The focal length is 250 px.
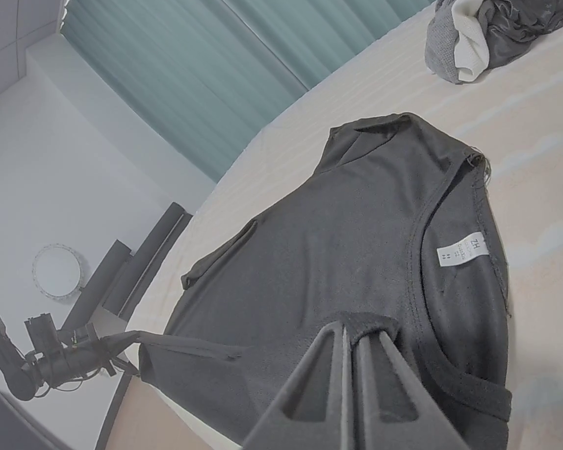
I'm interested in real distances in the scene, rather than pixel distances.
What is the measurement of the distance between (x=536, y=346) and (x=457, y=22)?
1.111 ft

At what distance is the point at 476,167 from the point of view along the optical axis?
16.1cm

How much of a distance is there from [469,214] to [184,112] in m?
2.56

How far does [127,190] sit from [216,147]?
967mm

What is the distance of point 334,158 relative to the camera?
36.8 centimetres

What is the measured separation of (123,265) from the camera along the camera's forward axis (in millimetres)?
2204

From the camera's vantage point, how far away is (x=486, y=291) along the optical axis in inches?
4.31

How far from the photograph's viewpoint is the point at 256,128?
6.946 feet

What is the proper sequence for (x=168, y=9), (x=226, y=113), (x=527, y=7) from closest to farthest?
1. (x=527, y=7)
2. (x=168, y=9)
3. (x=226, y=113)

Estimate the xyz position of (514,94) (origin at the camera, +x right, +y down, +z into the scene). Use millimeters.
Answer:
(222, -125, 159)

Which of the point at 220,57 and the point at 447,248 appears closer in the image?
the point at 447,248

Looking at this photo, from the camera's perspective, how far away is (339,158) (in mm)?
361

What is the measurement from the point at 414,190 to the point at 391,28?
4.990 ft

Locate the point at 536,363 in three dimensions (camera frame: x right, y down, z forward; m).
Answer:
(0.110, 0.070, 0.072)

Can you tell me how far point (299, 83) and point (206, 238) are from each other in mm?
1403

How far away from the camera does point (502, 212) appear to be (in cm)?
12.7

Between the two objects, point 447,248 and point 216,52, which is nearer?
point 447,248

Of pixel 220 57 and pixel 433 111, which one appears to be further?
pixel 220 57

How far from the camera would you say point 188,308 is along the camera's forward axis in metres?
0.48

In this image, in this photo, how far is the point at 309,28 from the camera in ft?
4.29

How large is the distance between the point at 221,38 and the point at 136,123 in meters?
1.38

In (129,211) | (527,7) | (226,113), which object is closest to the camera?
(527,7)

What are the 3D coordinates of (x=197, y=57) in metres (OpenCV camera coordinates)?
(-0.724, -1.267, 1.749)
